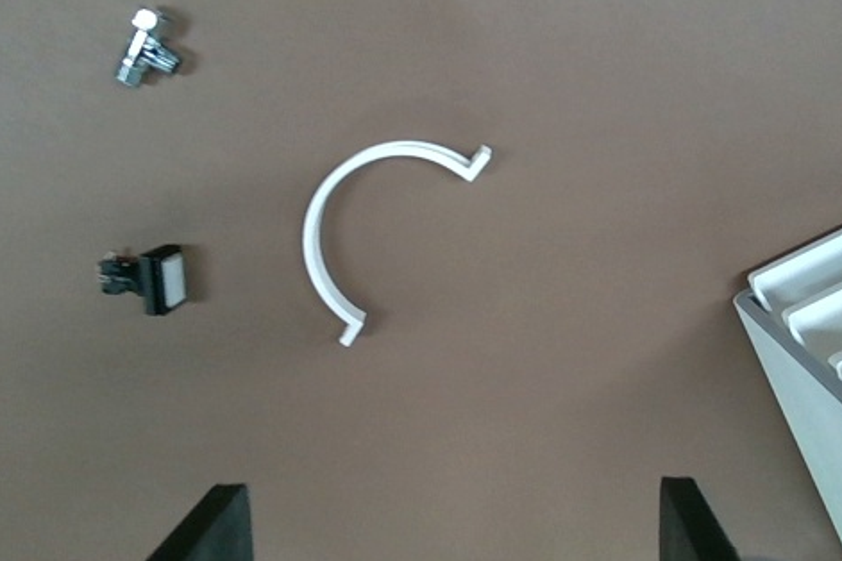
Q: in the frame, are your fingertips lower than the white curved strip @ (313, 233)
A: yes
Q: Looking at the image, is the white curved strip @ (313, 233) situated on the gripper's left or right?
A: left
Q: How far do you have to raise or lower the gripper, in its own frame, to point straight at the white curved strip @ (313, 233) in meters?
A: up by 0.028m
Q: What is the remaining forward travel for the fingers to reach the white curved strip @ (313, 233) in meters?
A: 0.392m
